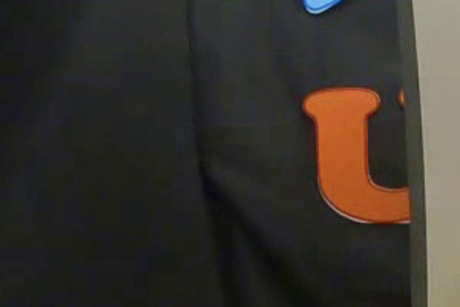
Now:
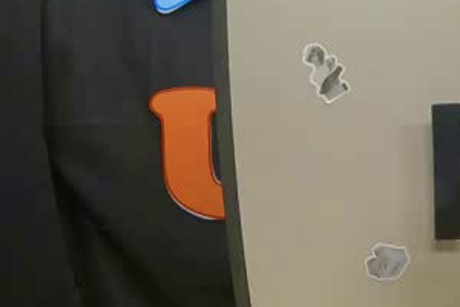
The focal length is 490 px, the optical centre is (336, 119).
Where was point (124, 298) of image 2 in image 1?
[269, 306]
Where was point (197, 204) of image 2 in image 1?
[352, 208]
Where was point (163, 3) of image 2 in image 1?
[313, 4]
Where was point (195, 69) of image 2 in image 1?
[352, 70]
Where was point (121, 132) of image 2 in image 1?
[274, 135]
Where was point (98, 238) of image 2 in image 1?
[246, 240]
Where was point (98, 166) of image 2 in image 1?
[249, 168]
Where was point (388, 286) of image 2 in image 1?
out of view
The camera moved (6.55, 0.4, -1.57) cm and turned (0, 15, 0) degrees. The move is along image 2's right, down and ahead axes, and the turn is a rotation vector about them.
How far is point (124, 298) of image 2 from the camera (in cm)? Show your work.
Match in image 1: (269, 306)
Lens distortion: too large to triangulate
Depth by eye ≈ 98.7 cm
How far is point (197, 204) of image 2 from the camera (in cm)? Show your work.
Match in image 1: (352, 208)
Lens distortion: too large to triangulate
Depth by eye ≈ 97.3 cm
